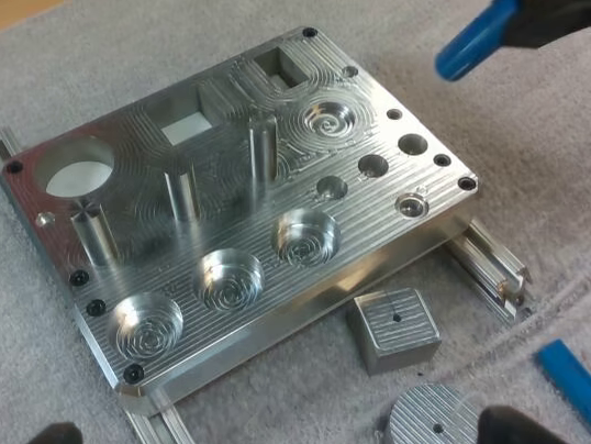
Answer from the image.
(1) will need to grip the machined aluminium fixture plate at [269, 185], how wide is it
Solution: around 9.4in
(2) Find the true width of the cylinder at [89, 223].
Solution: around 0.6in
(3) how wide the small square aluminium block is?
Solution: around 1.7in
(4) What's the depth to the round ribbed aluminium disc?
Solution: around 13.9in
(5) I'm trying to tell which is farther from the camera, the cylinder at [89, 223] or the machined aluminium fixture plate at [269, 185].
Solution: the machined aluminium fixture plate
